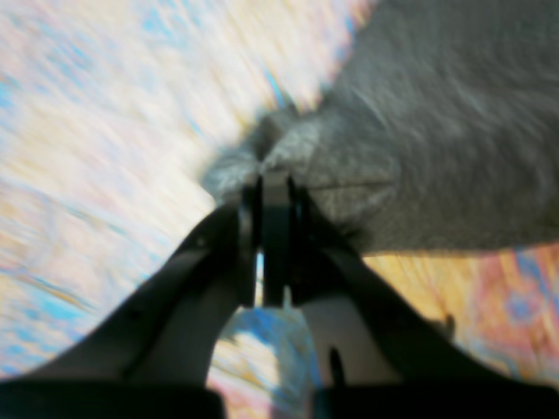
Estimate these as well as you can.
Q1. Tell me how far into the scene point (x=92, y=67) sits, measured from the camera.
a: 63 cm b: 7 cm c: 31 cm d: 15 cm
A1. c

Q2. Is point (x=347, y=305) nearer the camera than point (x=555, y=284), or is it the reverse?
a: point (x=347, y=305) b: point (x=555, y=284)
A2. a

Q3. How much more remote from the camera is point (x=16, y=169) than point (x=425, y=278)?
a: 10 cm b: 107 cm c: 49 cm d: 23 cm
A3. a

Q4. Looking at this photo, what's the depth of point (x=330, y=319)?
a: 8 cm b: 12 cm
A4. a

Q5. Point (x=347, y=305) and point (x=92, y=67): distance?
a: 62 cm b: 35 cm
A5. b

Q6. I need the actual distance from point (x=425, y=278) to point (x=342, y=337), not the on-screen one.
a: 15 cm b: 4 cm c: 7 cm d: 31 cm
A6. a

